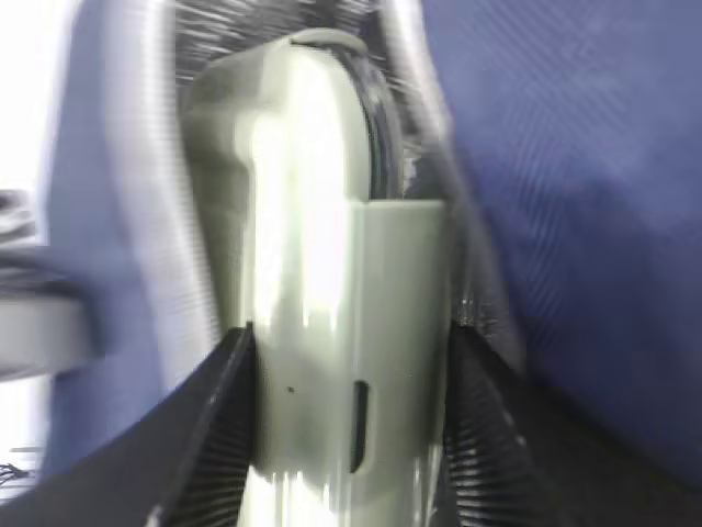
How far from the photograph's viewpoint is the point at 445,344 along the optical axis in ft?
0.35

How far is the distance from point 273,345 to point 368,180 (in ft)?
0.12

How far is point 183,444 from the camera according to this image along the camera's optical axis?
73 mm

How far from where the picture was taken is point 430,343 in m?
0.10

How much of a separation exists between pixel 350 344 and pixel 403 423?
0.02 m

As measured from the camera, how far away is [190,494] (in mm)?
67

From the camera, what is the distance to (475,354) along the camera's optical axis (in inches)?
3.86

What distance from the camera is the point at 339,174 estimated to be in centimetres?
9.0

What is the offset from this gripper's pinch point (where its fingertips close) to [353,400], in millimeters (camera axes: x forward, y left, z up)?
(-31, -1, -1)

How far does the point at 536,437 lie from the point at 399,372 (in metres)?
0.03

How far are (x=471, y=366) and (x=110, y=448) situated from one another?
0.191 ft

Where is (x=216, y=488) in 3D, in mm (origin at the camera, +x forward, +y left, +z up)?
(80, 20, -36)

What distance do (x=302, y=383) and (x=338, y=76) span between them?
0.177ft

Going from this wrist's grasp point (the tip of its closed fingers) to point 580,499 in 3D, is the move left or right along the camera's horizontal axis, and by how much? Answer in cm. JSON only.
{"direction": "right", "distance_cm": 2.6}

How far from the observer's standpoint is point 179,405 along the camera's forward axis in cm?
8.4

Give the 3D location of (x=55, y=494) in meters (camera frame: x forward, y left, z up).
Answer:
(0.061, 0.034, -0.028)

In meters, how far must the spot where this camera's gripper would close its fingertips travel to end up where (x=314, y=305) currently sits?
0.03

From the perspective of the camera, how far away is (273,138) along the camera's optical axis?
0.319 ft

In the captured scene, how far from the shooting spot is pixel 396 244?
90 mm

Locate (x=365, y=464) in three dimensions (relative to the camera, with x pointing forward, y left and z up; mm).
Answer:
(92, -2, -38)

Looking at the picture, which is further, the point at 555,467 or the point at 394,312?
the point at 394,312

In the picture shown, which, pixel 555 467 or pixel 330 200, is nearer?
pixel 555 467

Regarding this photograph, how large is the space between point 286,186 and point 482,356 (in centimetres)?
4.7
